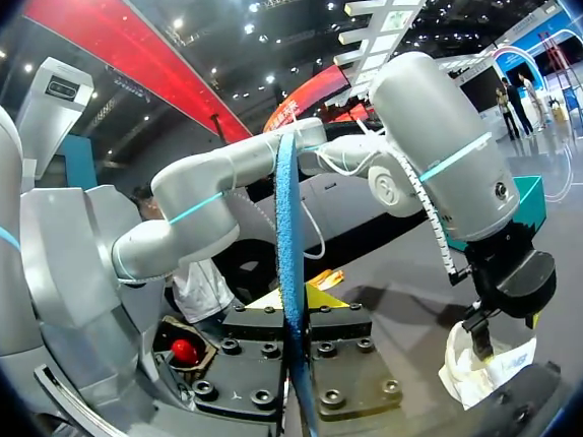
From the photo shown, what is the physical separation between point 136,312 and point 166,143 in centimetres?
743.0

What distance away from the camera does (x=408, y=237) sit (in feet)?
2.94

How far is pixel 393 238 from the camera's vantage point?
2619 millimetres

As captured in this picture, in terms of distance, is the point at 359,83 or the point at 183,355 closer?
the point at 183,355

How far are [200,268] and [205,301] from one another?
20.4 cm

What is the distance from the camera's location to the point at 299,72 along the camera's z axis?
6.14 meters

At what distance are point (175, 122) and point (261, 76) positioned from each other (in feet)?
10.50

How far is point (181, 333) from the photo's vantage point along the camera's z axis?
1551 millimetres

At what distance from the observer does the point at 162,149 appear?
19.933ft

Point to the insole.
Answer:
(288, 206)

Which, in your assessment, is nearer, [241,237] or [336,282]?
[336,282]

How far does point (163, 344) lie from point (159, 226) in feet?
5.70

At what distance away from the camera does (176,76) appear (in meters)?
4.15

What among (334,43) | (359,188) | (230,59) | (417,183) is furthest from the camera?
(334,43)

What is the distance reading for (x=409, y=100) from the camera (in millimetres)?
148

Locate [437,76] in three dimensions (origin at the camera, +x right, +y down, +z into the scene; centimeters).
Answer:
(13.6, -13.0, 13.3)

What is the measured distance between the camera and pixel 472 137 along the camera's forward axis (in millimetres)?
125

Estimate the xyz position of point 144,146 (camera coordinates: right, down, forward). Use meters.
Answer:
(-5.202, -2.451, 6.012)
